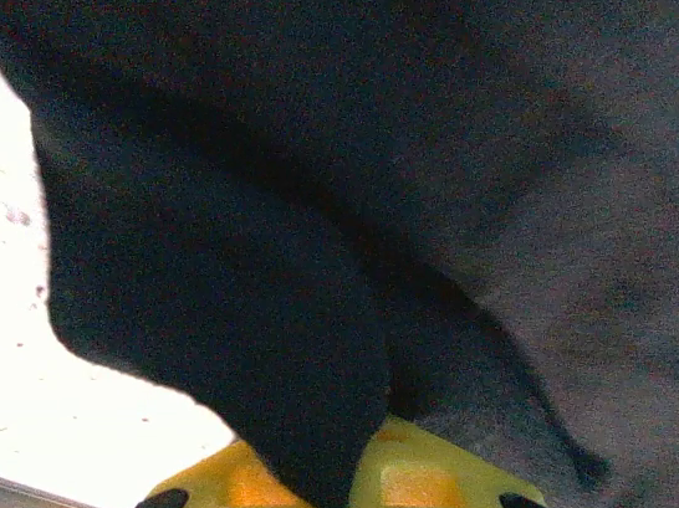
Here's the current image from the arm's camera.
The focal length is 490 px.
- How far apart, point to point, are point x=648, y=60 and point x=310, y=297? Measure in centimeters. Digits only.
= 6.6
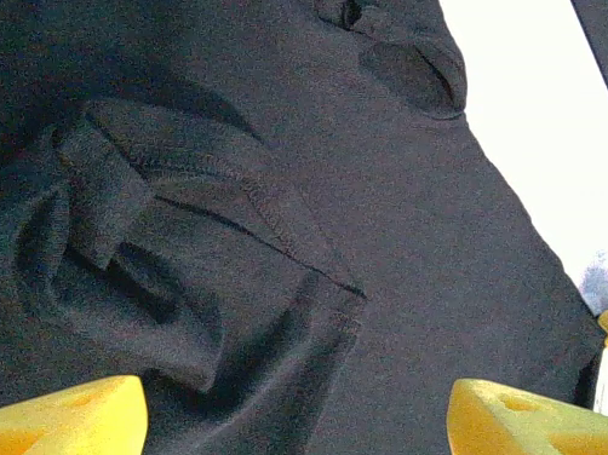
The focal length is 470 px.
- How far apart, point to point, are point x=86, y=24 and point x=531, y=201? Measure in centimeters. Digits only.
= 38.3
